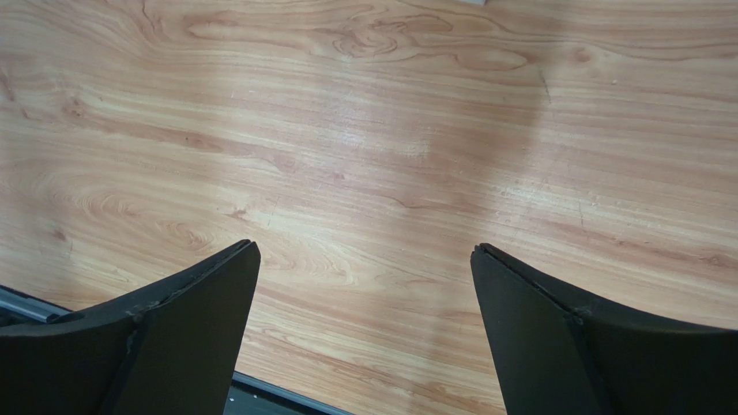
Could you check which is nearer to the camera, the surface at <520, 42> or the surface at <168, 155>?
The surface at <520, 42>.
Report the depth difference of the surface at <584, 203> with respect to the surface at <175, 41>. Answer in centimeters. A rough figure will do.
Approx. -5 cm.
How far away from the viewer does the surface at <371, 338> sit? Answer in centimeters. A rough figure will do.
Approx. 35 cm.
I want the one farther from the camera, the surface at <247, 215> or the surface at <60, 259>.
The surface at <60, 259>.
